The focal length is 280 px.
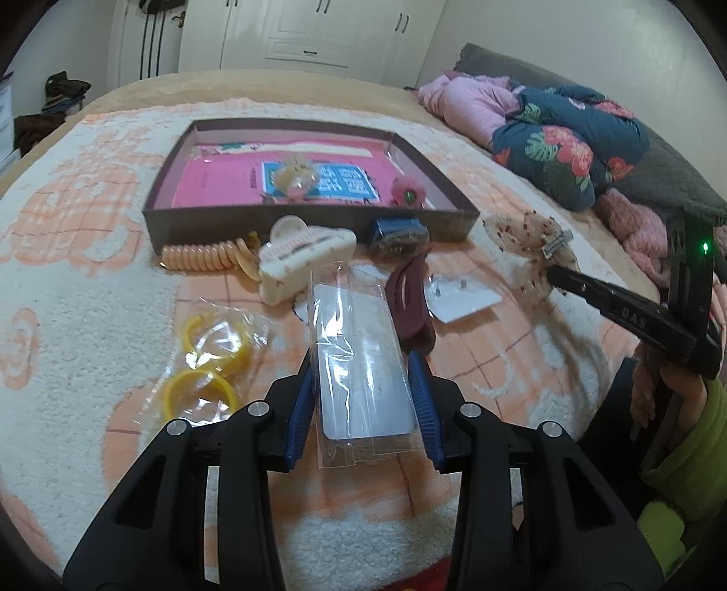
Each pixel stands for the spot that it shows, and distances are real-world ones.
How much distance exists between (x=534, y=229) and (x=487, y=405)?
14.5 cm

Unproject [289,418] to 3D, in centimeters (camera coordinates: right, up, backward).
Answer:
(-2.2, -3.8, -7.5)

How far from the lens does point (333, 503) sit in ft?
0.324

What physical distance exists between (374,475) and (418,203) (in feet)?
0.818

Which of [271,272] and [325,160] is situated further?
[325,160]

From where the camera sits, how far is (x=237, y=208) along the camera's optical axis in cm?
17.0

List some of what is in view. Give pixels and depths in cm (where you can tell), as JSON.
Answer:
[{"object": "clear packet", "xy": [359, 359]}, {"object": "tray", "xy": [220, 182], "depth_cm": 24.6}, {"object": "blanket", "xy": [91, 318]}]

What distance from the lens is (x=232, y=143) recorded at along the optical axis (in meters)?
0.312

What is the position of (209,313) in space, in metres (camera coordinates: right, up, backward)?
(-0.090, -0.014, -0.146)

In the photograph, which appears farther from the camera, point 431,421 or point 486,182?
point 486,182

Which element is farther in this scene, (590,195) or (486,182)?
(590,195)

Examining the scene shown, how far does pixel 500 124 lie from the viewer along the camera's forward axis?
0.702 m

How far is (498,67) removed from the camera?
51.64 inches

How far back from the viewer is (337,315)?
0.124 metres

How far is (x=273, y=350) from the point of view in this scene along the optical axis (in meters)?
0.145

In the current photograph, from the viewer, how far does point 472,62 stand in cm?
147.4

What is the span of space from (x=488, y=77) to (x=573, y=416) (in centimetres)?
209.4

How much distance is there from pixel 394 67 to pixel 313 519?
3.155 m
